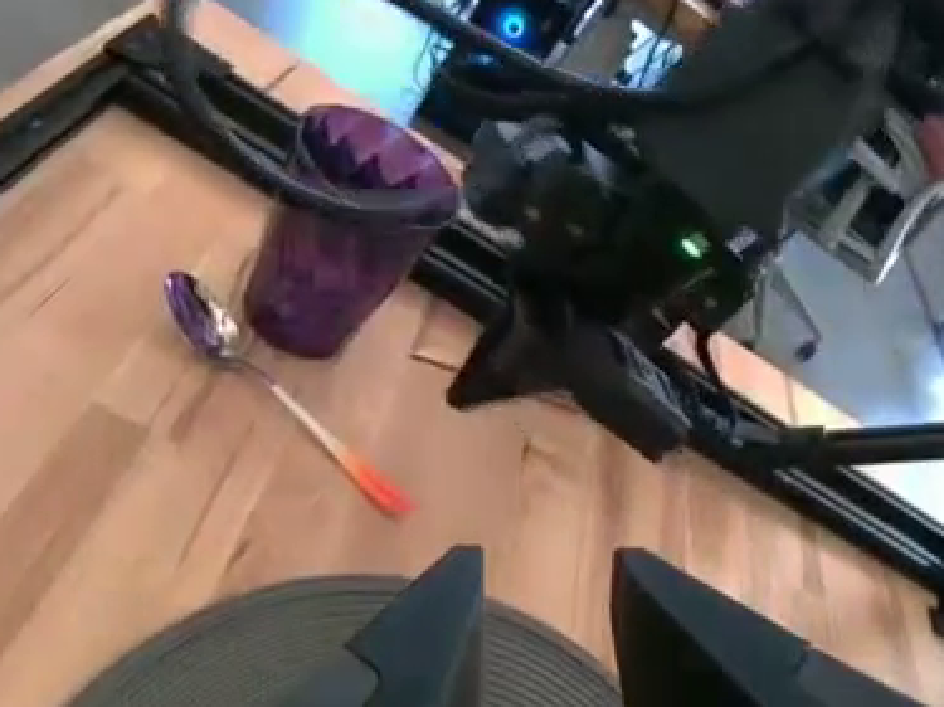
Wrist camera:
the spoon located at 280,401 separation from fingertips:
348 mm
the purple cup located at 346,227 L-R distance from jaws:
left by 79 mm
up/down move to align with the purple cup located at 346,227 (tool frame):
up by 21 mm
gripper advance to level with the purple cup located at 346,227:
308 mm
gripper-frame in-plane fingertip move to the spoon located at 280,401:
left by 121 mm, down by 70 mm
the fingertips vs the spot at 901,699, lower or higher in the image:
higher
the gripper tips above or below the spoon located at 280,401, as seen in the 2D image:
below
